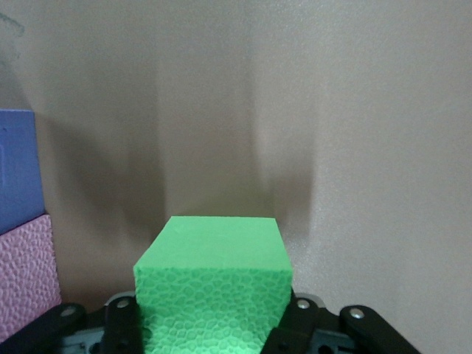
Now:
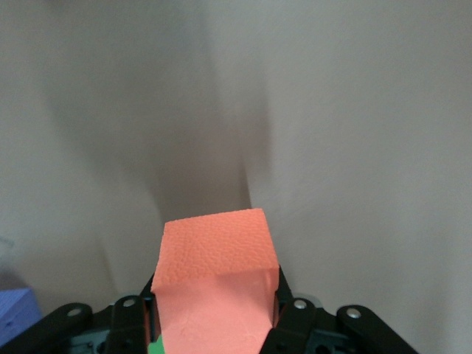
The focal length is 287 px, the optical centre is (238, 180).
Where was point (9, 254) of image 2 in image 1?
[13, 47]
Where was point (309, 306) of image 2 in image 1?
on the gripper
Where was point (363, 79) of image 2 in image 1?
out of view
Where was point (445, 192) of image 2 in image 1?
out of view
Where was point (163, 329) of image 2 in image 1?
moved
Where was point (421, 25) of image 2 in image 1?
out of view
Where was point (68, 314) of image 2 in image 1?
on the gripper
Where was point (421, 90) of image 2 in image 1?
out of view
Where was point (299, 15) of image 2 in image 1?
out of view
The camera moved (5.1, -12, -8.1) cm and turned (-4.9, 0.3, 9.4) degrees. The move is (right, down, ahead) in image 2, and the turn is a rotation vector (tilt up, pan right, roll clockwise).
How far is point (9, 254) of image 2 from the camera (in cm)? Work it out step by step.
In image 1: (13, 47)
Lens distortion: small
With the camera's turn undone = (13, 47) rotated by (4.9, -0.3, -9.4) degrees = (-20, 57)
Parallax in y = 57 - 254 = -197 px
Pixels from centre = 57 - 180 = -123 px
Depth = (focal length * move down - pixels from centre * move ahead) / parallax = (287 * (-12) - (-123) * (-8.1)) / (-197) = (-3444 - 996.3) / (-197) = -4440.3 / (-197) = 22.5 cm
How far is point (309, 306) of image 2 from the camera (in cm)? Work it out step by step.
In image 1: it moves with the camera, so can't triangulate
Estimated depth ≈ 11.3 cm
